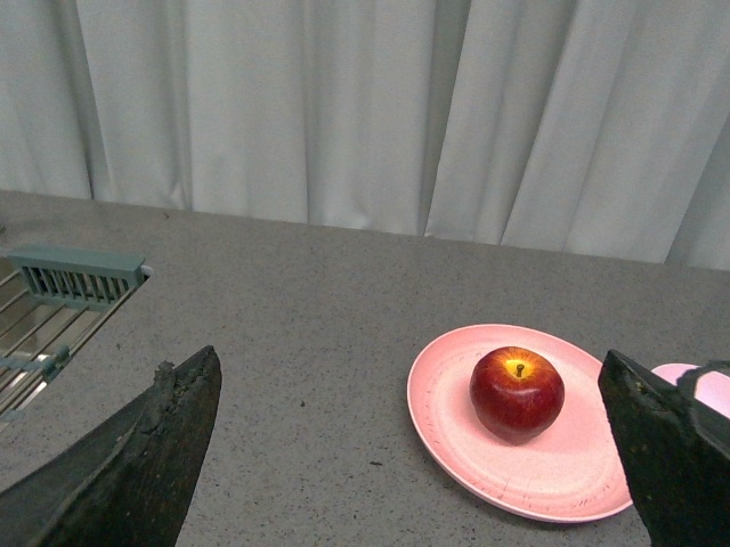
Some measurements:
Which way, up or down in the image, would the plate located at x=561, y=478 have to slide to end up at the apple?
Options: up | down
up
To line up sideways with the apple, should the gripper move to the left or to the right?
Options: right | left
right
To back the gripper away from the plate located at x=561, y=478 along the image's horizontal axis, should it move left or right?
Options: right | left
left
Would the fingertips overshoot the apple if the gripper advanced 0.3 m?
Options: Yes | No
Yes
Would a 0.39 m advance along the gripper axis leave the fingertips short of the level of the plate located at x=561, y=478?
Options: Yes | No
No
